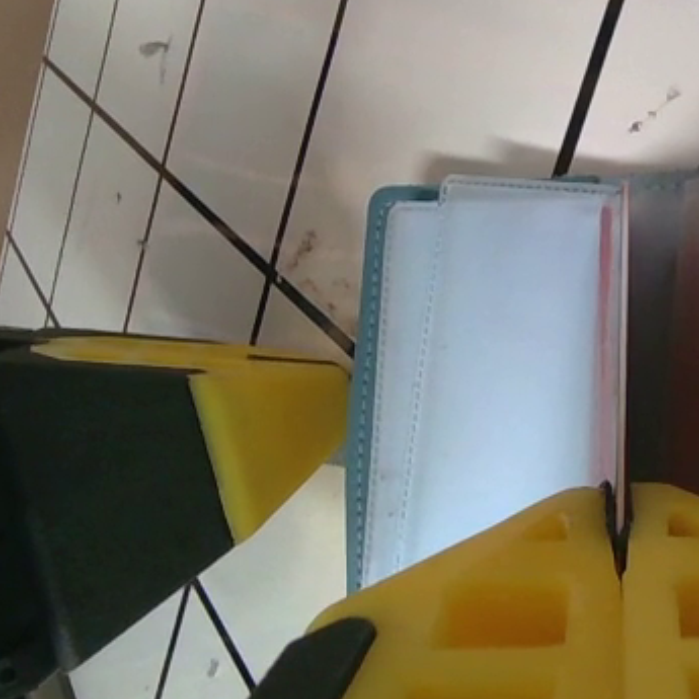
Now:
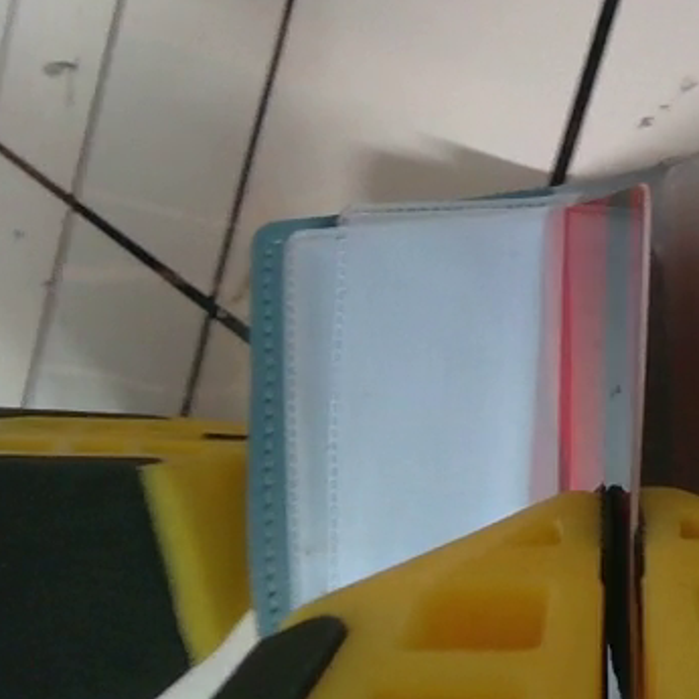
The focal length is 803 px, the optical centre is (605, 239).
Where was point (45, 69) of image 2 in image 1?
[143, 49]
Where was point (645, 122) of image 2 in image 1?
[635, 127]
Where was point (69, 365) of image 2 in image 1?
[157, 311]
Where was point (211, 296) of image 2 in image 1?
[271, 263]
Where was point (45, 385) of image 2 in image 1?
[137, 333]
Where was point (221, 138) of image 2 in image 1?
[285, 119]
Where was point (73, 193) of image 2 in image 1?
[164, 163]
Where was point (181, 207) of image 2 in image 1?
[250, 180]
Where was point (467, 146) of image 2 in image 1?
[485, 139]
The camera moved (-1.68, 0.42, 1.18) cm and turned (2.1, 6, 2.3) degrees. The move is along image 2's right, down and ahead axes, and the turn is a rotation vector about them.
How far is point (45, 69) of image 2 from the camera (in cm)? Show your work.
In image 1: (143, 49)
Lens distortion: too large to triangulate
Depth by eye ≈ 29.0 cm
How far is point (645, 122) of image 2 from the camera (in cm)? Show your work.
In image 1: (635, 127)
Lens distortion: small
Corrected for the turn = (635, 127) rotated by (-2.1, -6, -2.3) degrees = (547, 157)
Parallax in x = 547 - 645 = -98 px
Pixels from centre = 547 - 605 = -58 px
Depth = (focal length * move right - pixels from centre * move ahead) / parallax = (803 * (-1.68) - (-58) * 1.18) / (-98) = (-1349.04 - (-68.44)) / (-98) = -1280.6 / (-98) = 13.1 cm
